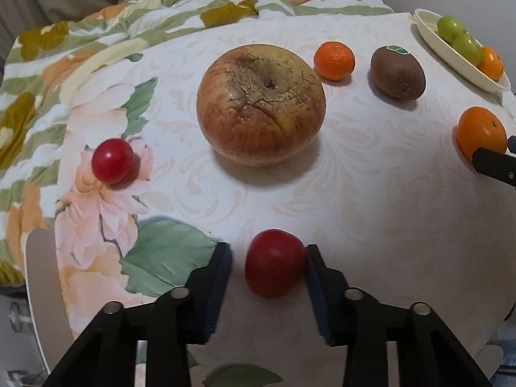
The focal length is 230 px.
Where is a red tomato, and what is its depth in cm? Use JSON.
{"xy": [274, 267], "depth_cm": 10.3}
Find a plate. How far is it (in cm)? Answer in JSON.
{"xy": [426, 19], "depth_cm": 25.1}
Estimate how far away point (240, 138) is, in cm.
10.3
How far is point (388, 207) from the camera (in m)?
0.139
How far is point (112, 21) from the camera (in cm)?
52.0
